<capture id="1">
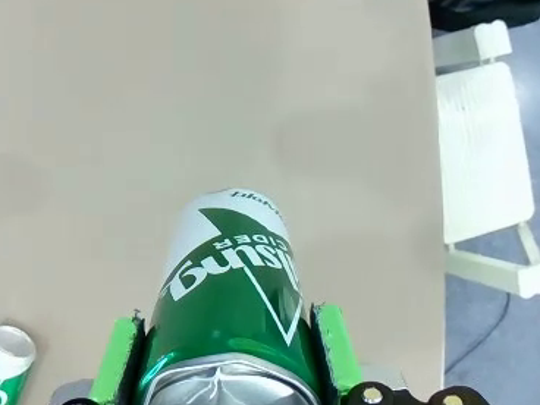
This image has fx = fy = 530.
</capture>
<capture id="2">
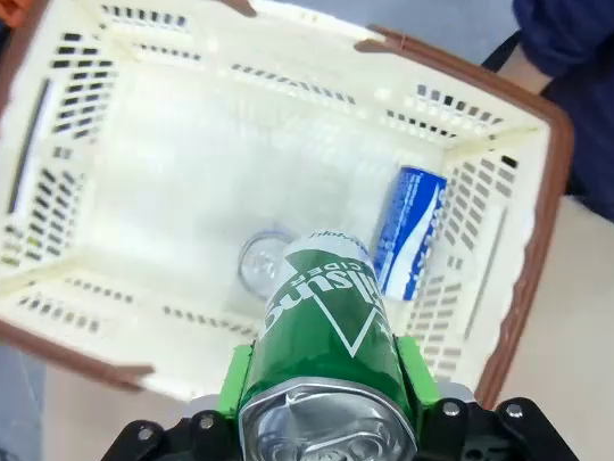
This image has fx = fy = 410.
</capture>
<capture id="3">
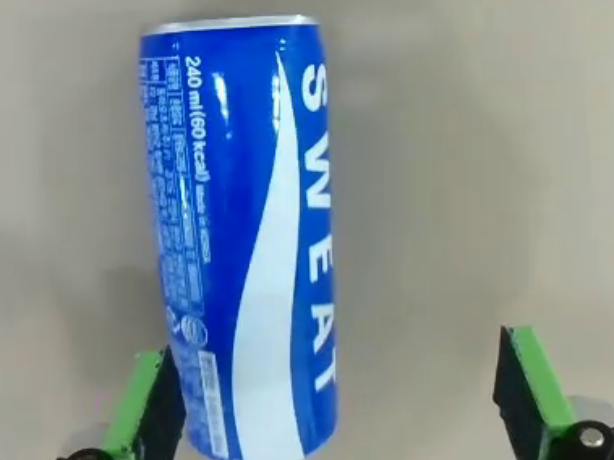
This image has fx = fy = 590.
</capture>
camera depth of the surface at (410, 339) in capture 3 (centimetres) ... 21.8
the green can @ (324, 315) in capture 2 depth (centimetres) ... 12.8
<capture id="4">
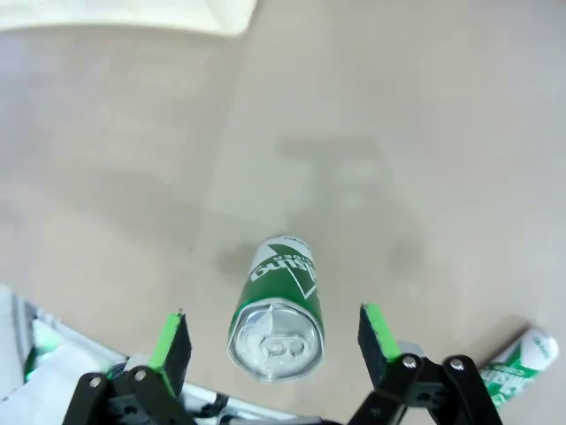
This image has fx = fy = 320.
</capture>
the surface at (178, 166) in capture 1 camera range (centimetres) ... 43.1
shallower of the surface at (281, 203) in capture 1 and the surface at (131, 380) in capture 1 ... surface at (131, 380) in capture 1
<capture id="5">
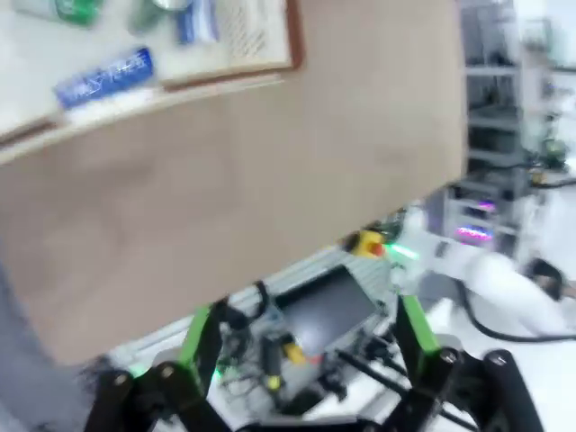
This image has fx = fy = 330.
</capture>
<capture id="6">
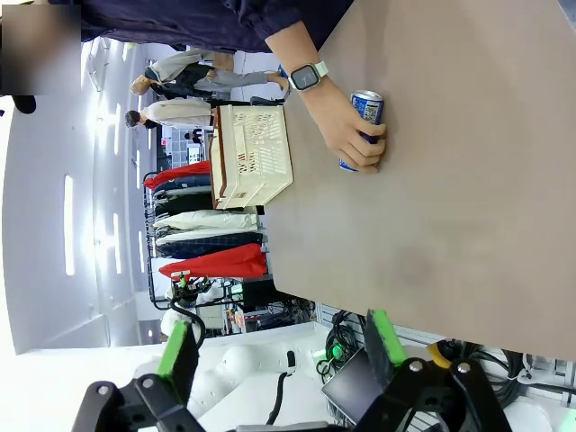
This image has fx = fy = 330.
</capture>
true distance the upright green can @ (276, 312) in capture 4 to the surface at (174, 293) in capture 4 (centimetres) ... 18.0
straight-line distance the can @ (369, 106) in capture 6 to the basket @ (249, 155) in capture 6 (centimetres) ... 48.9
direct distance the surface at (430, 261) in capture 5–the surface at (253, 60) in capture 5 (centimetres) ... 83.1
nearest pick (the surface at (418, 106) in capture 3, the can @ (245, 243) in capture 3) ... can @ (245, 243) in capture 3
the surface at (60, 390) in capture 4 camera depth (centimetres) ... 37.6
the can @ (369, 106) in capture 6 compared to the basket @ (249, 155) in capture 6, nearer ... can
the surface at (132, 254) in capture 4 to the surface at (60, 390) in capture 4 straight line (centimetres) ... 34.4
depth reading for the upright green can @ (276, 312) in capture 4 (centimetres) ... 14.9
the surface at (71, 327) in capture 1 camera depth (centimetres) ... 46.0
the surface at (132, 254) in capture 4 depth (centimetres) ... 29.0
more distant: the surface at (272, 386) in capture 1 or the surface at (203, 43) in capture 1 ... surface at (203, 43) in capture 1
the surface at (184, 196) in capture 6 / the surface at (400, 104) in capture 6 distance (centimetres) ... 194.8
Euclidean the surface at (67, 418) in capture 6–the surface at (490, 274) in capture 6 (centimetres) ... 229.7
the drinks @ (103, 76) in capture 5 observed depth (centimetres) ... 35.4
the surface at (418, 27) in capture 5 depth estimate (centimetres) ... 69.5
